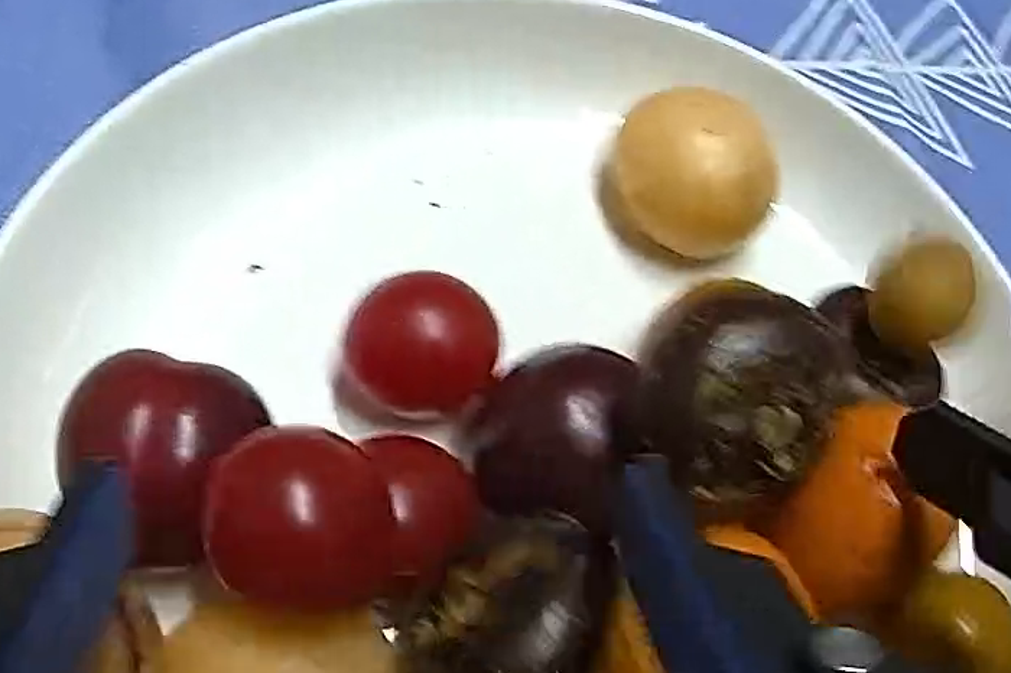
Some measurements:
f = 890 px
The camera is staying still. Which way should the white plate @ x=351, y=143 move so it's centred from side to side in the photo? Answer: right
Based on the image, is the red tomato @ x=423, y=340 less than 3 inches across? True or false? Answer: True.
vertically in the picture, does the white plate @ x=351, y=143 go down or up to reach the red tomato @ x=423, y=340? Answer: down
